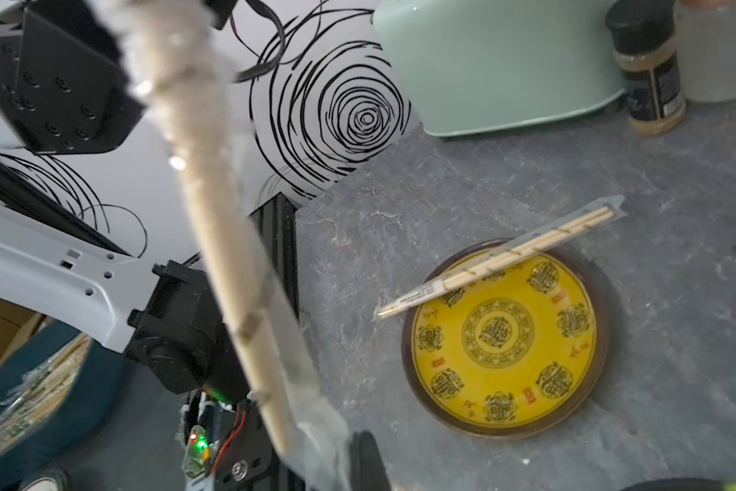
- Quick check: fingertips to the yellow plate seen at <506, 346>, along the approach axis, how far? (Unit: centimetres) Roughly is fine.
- 17cm
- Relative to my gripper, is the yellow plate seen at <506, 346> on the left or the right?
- Right
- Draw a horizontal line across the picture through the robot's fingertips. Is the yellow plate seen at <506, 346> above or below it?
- Above
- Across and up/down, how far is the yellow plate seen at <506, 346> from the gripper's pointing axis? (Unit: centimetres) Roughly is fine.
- 12cm right, 12cm down
